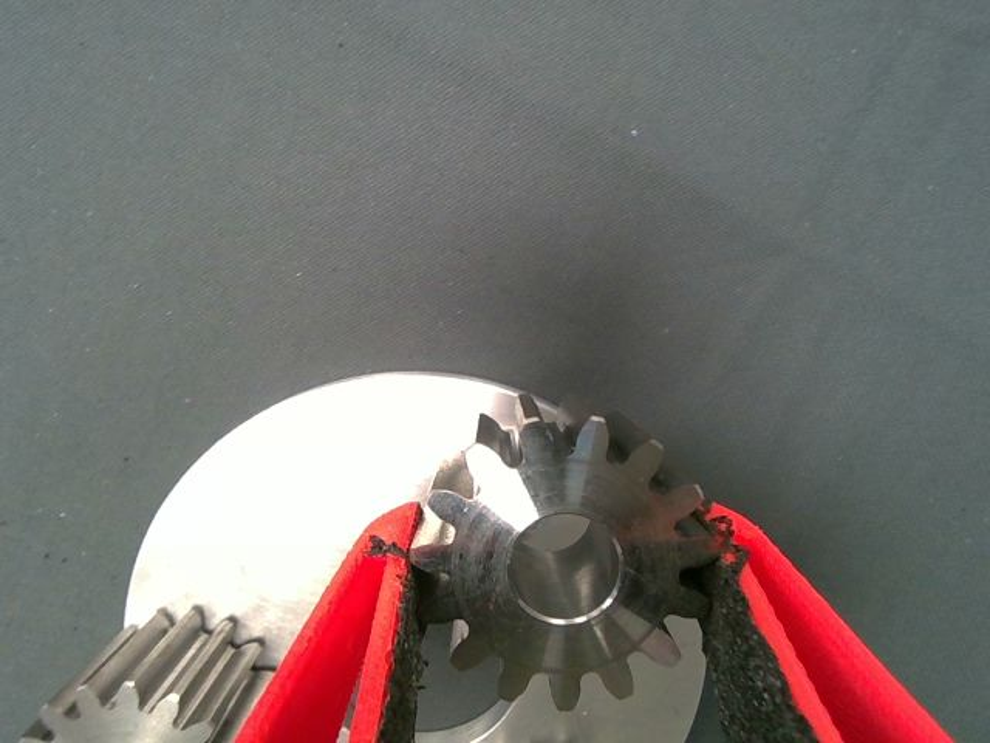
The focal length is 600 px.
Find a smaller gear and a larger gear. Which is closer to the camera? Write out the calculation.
Smaller gear: pixel (170, 681), depth ≈ 11.7 cm
Larger gear: pixel (531, 599), depth ≈ 7.8 cm
Comparison: 7.8 < 11.7
Closer: larger gear
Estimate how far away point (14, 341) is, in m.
0.130
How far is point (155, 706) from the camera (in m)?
0.111
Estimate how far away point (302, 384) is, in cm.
13.3
